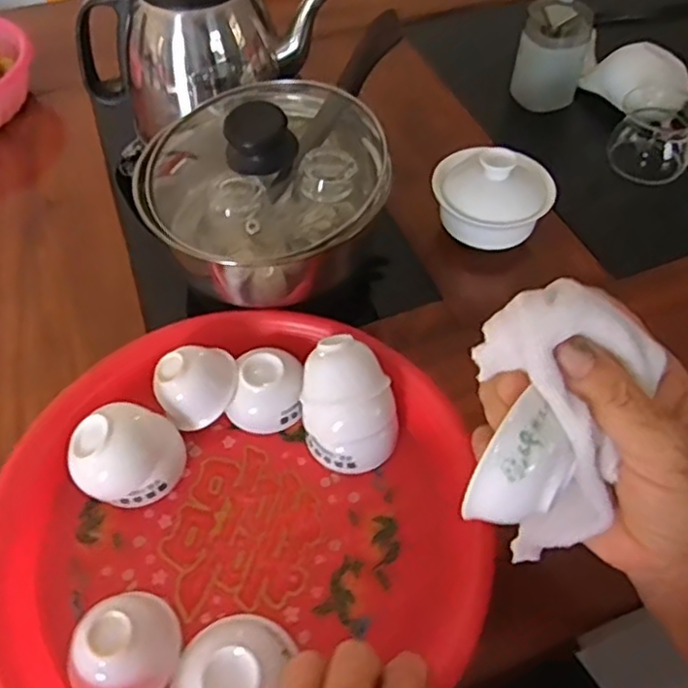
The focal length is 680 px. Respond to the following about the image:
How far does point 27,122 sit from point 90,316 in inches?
10.47

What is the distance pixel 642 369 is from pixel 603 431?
1.11 inches

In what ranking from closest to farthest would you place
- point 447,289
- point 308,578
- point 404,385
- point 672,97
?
point 308,578 < point 404,385 < point 447,289 < point 672,97

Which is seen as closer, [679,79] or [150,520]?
[150,520]

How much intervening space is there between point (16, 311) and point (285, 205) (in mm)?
203

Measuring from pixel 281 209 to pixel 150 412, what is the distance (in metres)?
0.165

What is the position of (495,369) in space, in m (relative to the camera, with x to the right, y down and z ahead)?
(0.060, 0.009, 0.269)

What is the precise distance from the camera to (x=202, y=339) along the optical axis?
42.4cm

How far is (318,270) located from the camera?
1.455 feet

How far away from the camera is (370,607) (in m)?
0.354

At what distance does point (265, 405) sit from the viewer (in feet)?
1.330

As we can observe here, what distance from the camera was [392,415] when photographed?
40.1 centimetres

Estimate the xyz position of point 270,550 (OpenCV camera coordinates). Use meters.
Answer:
(-0.039, 0.109, 0.371)

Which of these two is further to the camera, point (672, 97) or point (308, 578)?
point (672, 97)

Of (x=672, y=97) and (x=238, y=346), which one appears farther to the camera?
(x=672, y=97)

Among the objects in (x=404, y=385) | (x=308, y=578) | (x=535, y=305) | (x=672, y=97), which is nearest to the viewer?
(x=535, y=305)

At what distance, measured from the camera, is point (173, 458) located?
39.1 centimetres

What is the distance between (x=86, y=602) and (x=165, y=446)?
3.36 inches

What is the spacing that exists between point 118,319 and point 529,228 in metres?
0.295

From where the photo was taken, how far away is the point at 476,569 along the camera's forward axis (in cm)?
33.9

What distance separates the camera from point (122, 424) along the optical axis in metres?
0.374

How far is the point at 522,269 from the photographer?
501mm

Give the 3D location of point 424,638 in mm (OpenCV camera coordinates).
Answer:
(38, 138, 334)
